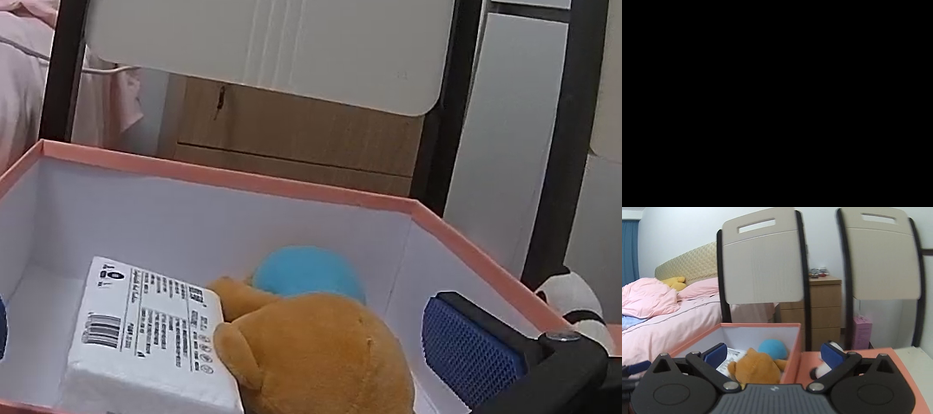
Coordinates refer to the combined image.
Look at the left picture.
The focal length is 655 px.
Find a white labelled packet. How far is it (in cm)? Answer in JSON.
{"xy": [150, 343], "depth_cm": 31.3}
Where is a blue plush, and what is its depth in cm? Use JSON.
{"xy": [311, 275], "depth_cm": 43.7}
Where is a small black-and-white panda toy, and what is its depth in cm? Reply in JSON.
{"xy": [570, 296], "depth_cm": 39.1}
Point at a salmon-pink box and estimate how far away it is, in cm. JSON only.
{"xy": [217, 180], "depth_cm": 48.9}
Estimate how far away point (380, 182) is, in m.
1.012
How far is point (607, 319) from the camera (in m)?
0.845
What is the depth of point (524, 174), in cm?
119.6
